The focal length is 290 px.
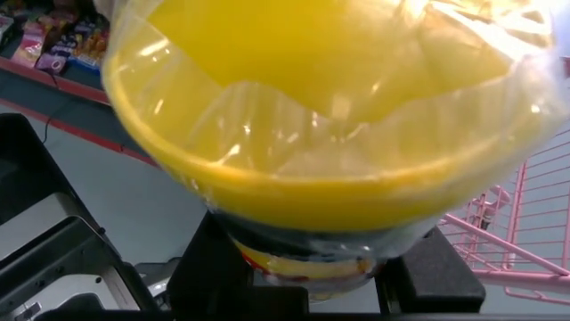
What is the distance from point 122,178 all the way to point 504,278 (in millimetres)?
1330

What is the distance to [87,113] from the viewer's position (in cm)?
135.4

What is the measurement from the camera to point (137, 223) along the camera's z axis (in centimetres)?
119.4

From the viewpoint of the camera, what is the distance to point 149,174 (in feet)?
4.142

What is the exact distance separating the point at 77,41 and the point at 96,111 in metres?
0.473

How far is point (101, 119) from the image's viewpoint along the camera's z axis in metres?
1.330

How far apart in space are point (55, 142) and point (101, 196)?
40.9 centimetres

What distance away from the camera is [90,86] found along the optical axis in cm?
88.3

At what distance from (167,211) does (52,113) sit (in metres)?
0.781

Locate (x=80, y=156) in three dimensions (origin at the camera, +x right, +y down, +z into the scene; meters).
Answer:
(-0.926, -0.024, 1.343)

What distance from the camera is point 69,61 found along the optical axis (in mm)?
921

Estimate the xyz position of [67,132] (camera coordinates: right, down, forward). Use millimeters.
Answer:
(-1026, -141, 1394)

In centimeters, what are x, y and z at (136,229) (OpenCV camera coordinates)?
(-58.8, 27.6, 118.6)

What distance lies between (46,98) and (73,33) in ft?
2.128

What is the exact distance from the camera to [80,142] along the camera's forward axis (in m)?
1.371

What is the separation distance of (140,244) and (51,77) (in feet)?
2.191

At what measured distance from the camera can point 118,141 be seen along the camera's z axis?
1275mm

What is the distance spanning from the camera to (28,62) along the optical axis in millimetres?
964
